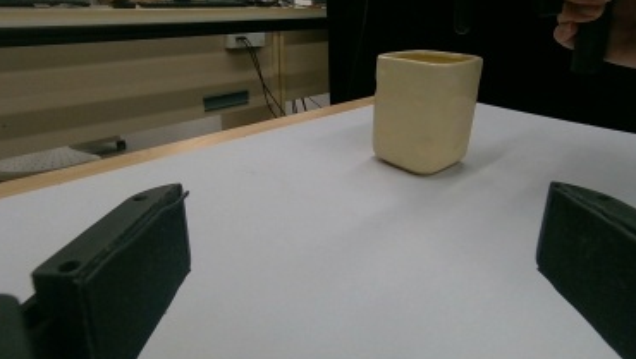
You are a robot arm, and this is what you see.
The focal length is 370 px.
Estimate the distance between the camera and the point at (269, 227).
Roughly 280 mm.
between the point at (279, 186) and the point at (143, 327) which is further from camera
I'd go with the point at (279, 186).
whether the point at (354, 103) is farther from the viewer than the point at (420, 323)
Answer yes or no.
yes
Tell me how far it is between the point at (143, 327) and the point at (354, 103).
638 mm or so.
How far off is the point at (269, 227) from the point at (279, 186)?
Close to 68 mm.
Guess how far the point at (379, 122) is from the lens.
Around 372 mm.
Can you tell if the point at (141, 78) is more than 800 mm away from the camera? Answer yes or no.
yes
